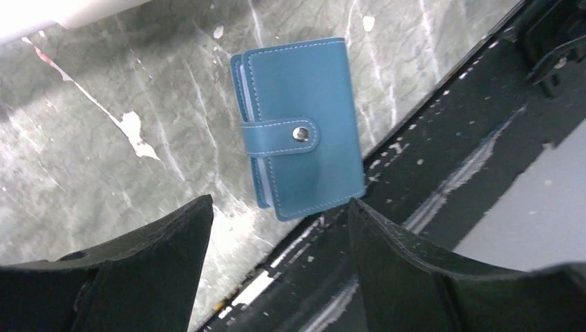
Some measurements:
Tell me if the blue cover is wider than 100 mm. Nope
